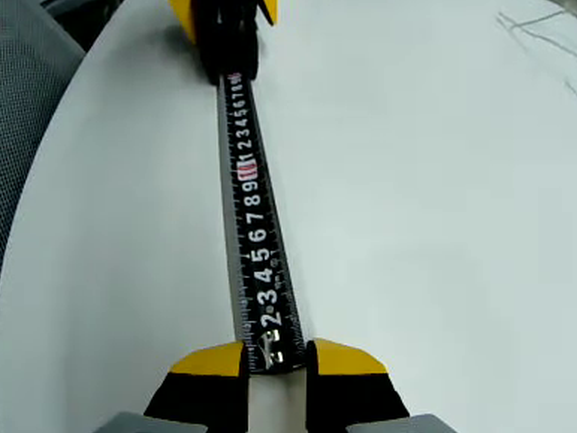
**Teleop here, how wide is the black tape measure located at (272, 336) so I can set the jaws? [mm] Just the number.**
24

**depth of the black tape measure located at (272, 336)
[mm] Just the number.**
118

